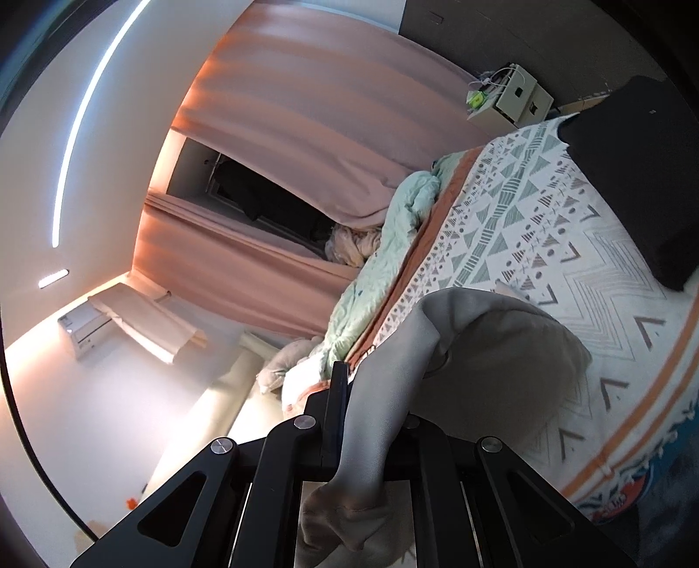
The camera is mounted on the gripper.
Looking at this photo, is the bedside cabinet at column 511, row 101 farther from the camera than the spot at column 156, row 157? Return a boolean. false
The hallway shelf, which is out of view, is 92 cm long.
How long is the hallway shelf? The hallway shelf is 92 cm long.
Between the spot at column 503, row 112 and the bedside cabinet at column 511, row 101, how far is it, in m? 0.09 metres
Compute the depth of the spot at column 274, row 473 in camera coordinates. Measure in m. 0.05 metres
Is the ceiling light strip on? Yes, the light strip on the ceiling is glowing.
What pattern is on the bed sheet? The bed sheet has geometric shapes such as triangles and zigzags.
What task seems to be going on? The gripper seems to be picking up or moving a grey cloth over a bed.
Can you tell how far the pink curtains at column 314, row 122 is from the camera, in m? 1.42 metres
